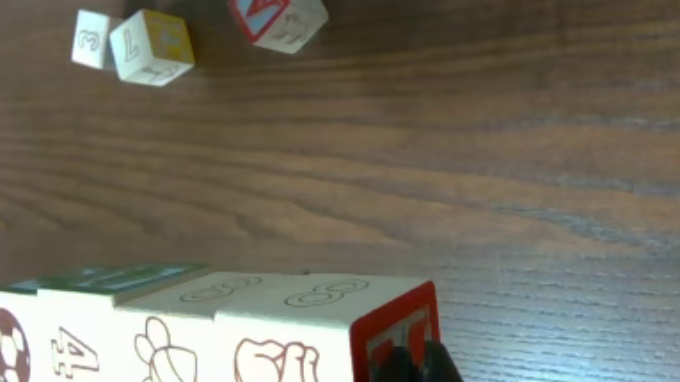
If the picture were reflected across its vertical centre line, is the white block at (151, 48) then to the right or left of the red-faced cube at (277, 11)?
right
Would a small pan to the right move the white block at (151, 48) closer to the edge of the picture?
yes
